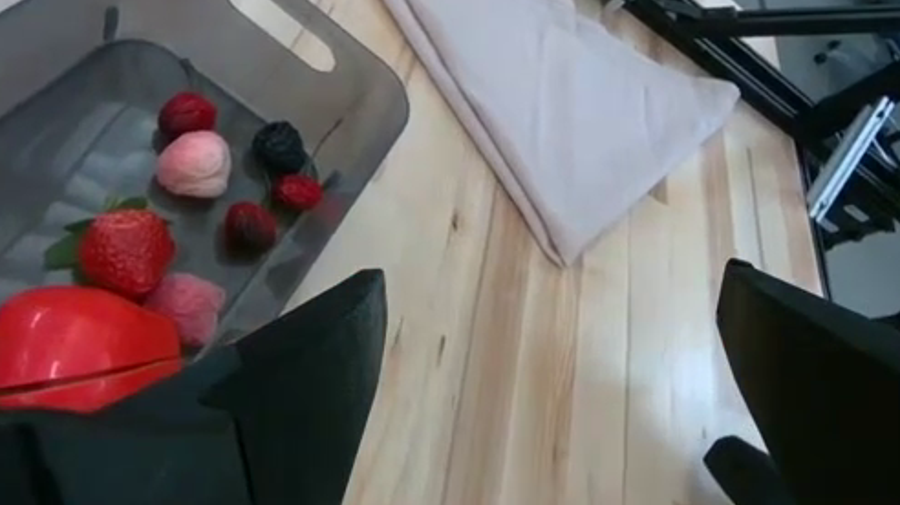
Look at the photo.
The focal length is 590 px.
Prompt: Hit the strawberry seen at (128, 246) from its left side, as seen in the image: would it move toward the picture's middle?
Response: yes

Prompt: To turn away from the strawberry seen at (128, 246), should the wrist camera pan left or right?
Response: right

